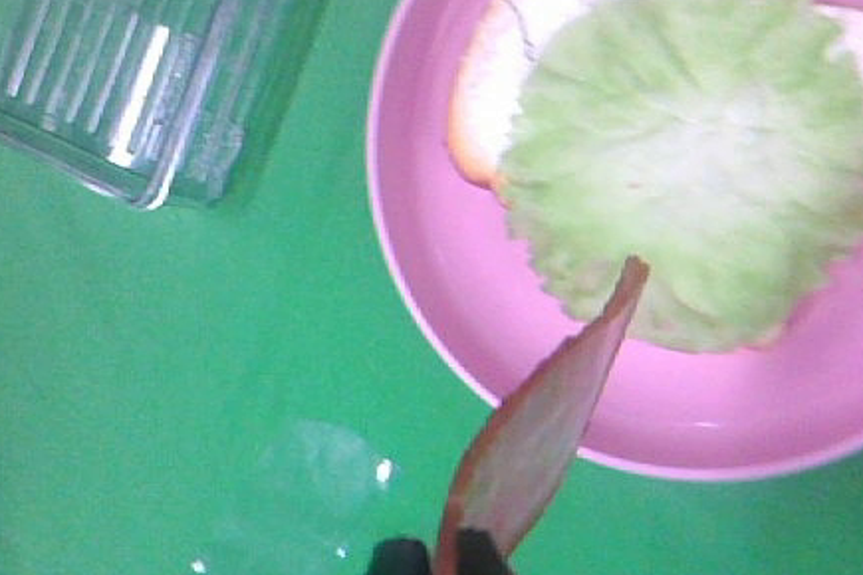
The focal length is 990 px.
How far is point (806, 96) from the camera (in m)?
0.301
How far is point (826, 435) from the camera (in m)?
0.300
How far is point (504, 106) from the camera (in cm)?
32.9
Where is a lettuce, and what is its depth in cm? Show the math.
Position in the image: (701, 137)
Edge pixels: (555, 294), (830, 19)
Size in pixels = √((830 − 555)² + (294 − 19)²) = 389 px
True size ≈ 11.6 cm
Depth = focal length × true size / size in pixels = 990 × 11.6 / 389 = 29.5 cm
